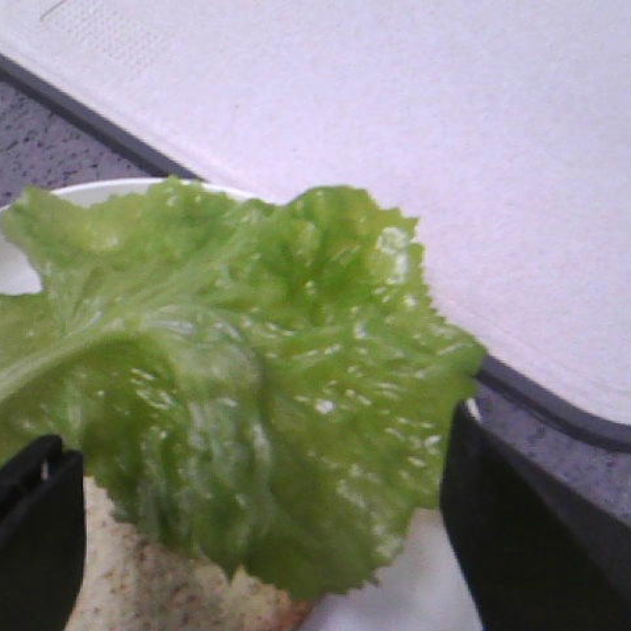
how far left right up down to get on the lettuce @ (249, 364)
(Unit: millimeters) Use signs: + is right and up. -3, +8
